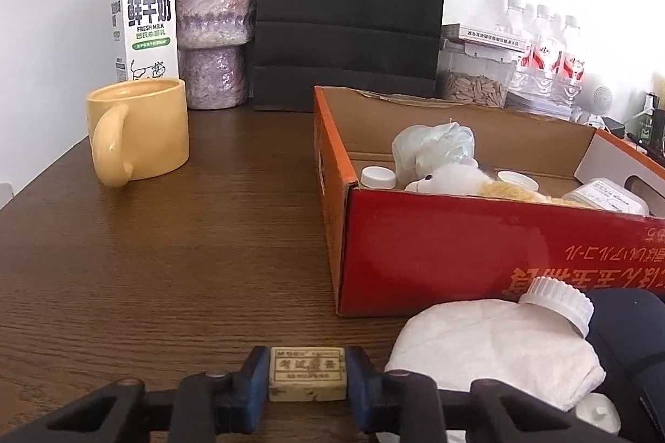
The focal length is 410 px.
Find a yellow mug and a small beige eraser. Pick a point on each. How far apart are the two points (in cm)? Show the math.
Yellow mug: at (141, 134), depth ≈ 31.2 cm
Small beige eraser: at (307, 373), depth ≈ 14.9 cm
Gap across the image ≈ 20.5 cm
Depth gap = 31.2 - 14.9 = 16.3 cm
Distance = √(gap across the image² + depth gap²) = √(20.5² + 16.3²) = 26.2 cm
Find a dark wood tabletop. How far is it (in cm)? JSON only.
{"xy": [149, 275], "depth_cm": 22.8}
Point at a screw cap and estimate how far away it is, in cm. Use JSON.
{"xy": [559, 305], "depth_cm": 16.4}
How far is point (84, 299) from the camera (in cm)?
20.7
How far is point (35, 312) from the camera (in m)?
0.194
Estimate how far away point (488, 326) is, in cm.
17.3
